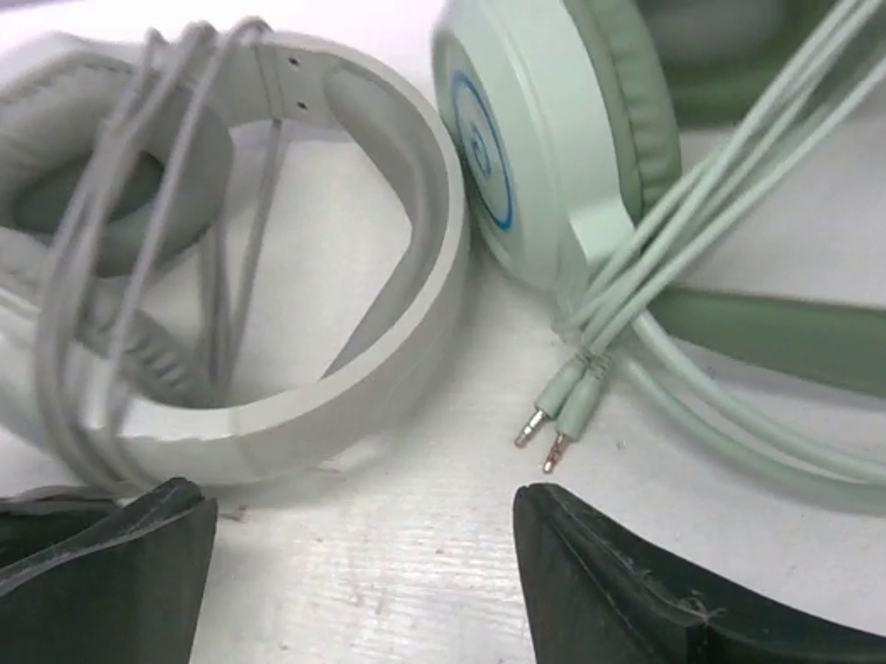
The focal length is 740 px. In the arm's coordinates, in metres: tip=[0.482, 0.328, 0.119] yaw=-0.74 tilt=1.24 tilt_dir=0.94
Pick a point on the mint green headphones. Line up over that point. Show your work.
Mint green headphones: at (527, 138)
Spot straight below the gripper: (466, 567)
Error right in the picture ≈ 0.038 m
Error up in the picture ≈ 0.097 m
Picture right, in the arm's axes = (cos(yaw), sin(yaw)) = (cos(-0.74), sin(-0.74)) = (0.738, -0.674)
Picture up, in the arm's axes = (-sin(yaw), cos(yaw)) = (0.674, 0.738)
Move = error right * picture right + error up * picture up = 0.038 * (0.738, -0.674) + 0.097 * (0.674, 0.738) = (0.093, 0.046) m
Target = tip + move = (0.482, 0.328) + (0.093, 0.046) = (0.575, 0.374) m
Distance to move = sqrt(0.093^2 + 0.046^2) = 0.104 m
Lined up to begin with (within 0.02 m)? 0.104 >= 0.02, so no
